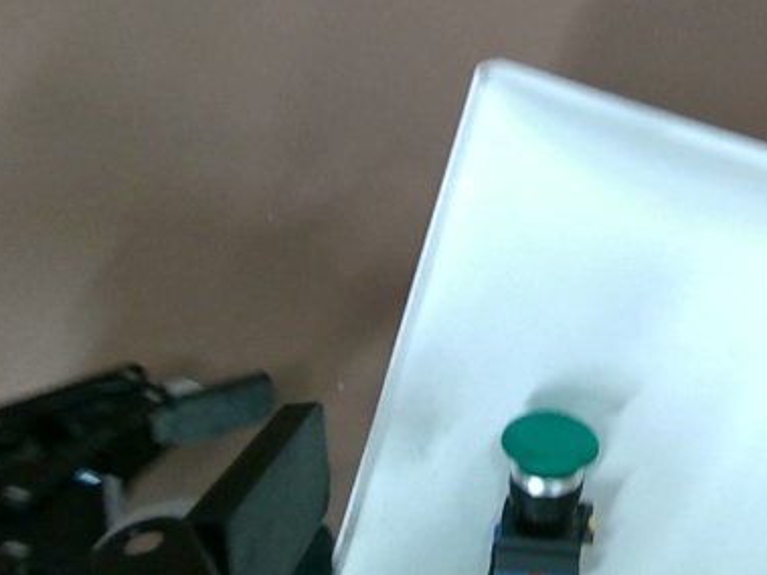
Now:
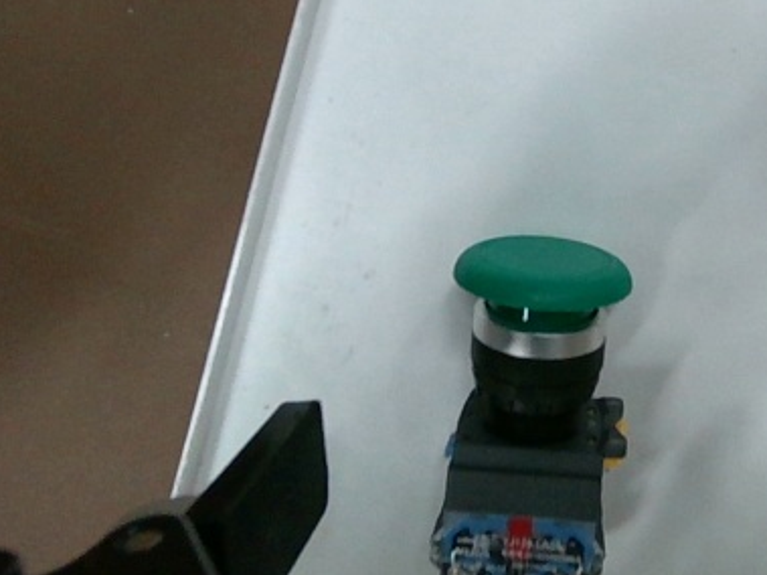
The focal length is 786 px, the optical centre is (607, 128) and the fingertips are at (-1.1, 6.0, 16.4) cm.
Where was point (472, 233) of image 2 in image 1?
[511, 415]
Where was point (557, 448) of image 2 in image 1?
[555, 537]
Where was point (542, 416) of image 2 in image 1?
[548, 524]
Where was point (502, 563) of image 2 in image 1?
out of view
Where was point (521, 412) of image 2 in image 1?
[536, 521]
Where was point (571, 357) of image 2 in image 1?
[564, 493]
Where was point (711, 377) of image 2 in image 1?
[645, 489]
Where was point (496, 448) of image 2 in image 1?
[522, 538]
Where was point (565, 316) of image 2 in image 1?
[561, 471]
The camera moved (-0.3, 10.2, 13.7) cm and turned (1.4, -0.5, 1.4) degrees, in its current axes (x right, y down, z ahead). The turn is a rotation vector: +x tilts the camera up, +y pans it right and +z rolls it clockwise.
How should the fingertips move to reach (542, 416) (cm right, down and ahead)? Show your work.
Same point in image 1: (548, 524)
Lens distortion: small
With the camera's turn undone = (548, 524) rotated by (-1.4, 0.5, -1.4) degrees = (564, 549)
Disparity in y = 549 - 416 = 133 px
Pixels from centre = 549 - 128 = 421 px
Depth = (focal length × move down - pixels from centre × move ahead) / disparity = (786 × 10.2 - 421 × 13.7) / 133 = (8017.2 - 5767.7) / 133 = 2249.5 / 133 = 16.9 cm
Right of the camera = (x - centre x) × depth / focal length = (542 - 607) × 16.9 / 786 = -1.4 cm
Down from the camera = (y - centre y) × depth / focal length = (416 - 128) × 16.9 / 786 = 6.2 cm
Offset = (right, down, depth) - fingertips = (-1.4, 6.2, 16.9) - (-1.1, 6.0, 16.4) = (-0.3, 0.2, 0.5) cm
Would the fingertips close on that exact spot? yes
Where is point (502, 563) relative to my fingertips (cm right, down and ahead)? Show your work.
Same point in image 1: out of view, so can't triangulate
Estimated depth ≈ 16.4 cm
Right of the camera = (x - centre x) × depth / focal length = (502 - 607) × 16.4 / 786 = -2.2 cm
Down from the camera = (y - centre y) × depth / focal length = (563 - 128) × 16.4 / 786 = 9.1 cm
Offset = (right, down, depth) - fingertips = (-2.2, 9.1, 16.4) - (-1.1, 6.0, 16.4) = (-1.1, 3.1, 0.0) cm
Would the fingertips close on that exact spot? no
